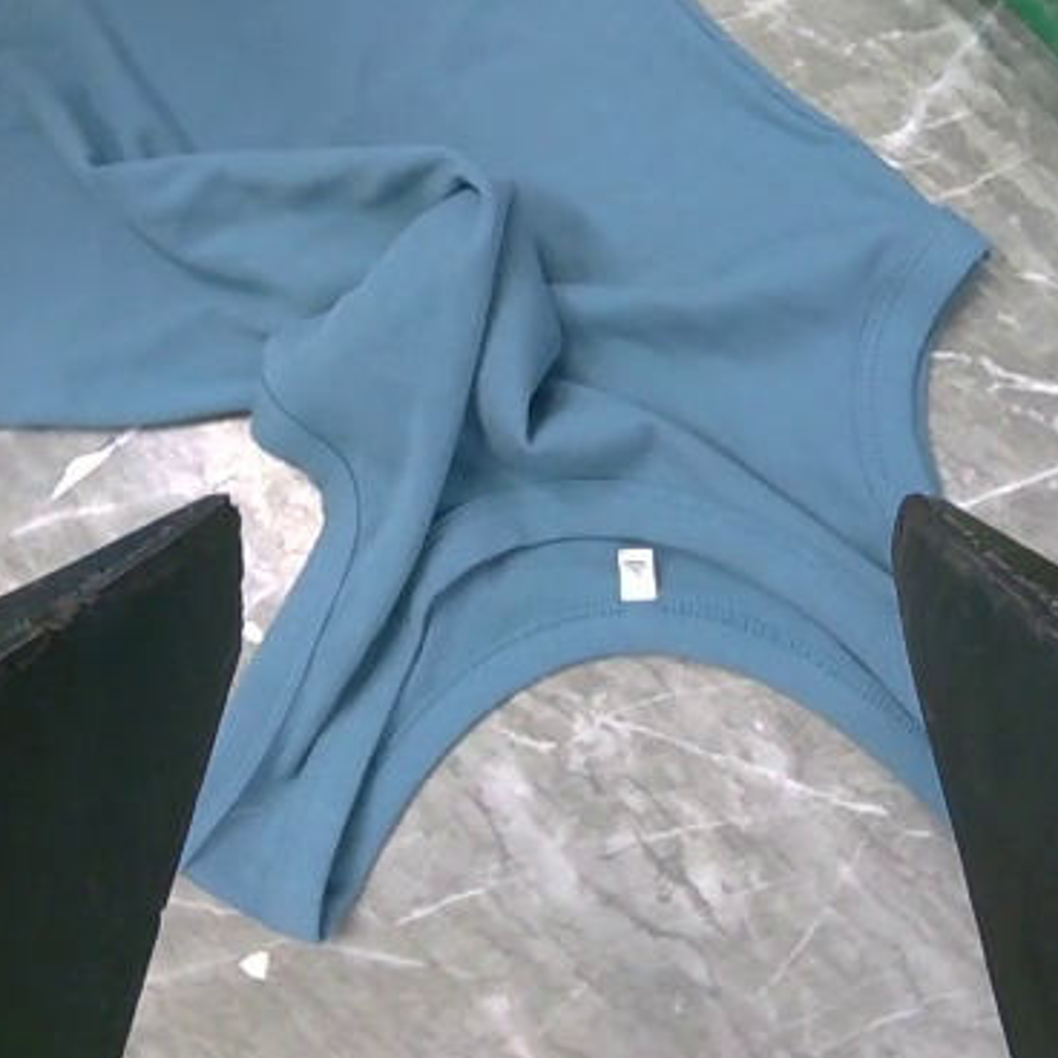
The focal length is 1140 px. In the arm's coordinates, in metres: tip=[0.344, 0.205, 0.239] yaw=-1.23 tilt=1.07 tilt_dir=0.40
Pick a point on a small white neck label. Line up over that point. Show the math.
Small white neck label: at (636, 573)
Going straight down, the gripper lands at: (675, 566)
Offset right in the image ≈ -0.012 m
Offset up in the image ≈ -0.002 m
Image right, in the arm's axes = (cos(yaw), sin(yaw)) = (cos(-1.23), sin(-1.23)) = (0.334, -0.942)
Image up, in the arm's axes = (-sin(yaw), cos(yaw)) = (0.942, 0.334)
Move = offset right × image right + offset up × image up = -0.012 × (0.334, -0.942) + (-0.002) × (0.942, 0.334) = (-0.006, 0.011) m
Target = tip + move = (0.344, 0.205) + (-0.006, 0.011) = (0.338, 0.216) m
Length of the move = √((-0.006)² + 0.011²) = 0.013 m
Lined up before the move (within 0.02 m)? 0.013 < 0.02, so yes
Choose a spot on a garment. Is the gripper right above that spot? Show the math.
Garment: at (274, 173)
Going straight down, the gripper lands at: (675, 566)
Offset right in the image ≈ -0.129 m
Offset up in the image ≈ 0.126 m
Image right, in the arm's axes = (cos(yaw), sin(yaw)) = (cos(-1.23), sin(-1.23)) = (0.334, -0.942)
Image up, in the arm's axes = (-sin(yaw), cos(yaw)) = (0.942, 0.334)
Move = offset right × image right + offset up × image up = -0.129 × (0.334, -0.942) + 0.126 × (0.942, 0.334) = (0.076, 0.164) m
Target = tip + move = (0.344, 0.205) + (0.076, 0.164) = (0.420, 0.369) m
Length of the move = √(0.076² + 0.164²) = 0.181 m
Lined up (within 0.02 m)? 0.181 ≥ 0.02, so no
